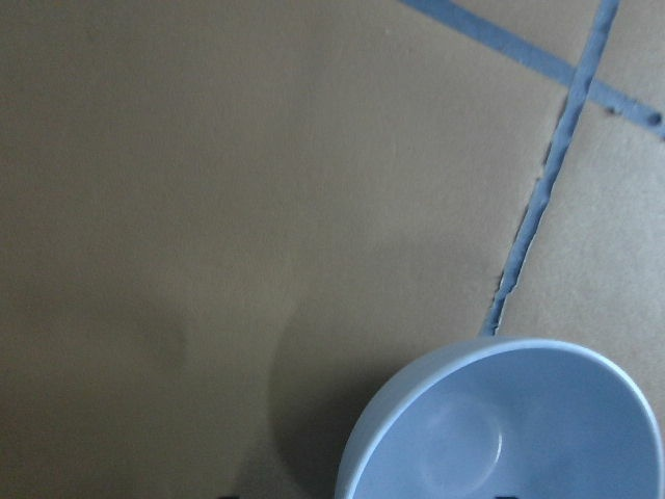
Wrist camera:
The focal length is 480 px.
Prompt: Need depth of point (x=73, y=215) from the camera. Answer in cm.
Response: 18.2 centimeters

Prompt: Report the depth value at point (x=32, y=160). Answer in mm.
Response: 178 millimeters

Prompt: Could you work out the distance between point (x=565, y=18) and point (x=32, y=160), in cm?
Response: 23.3 centimeters

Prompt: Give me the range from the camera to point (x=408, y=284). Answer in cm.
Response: 21.6 centimeters

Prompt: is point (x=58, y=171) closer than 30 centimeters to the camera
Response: yes

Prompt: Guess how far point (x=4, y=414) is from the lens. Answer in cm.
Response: 18.4 centimeters

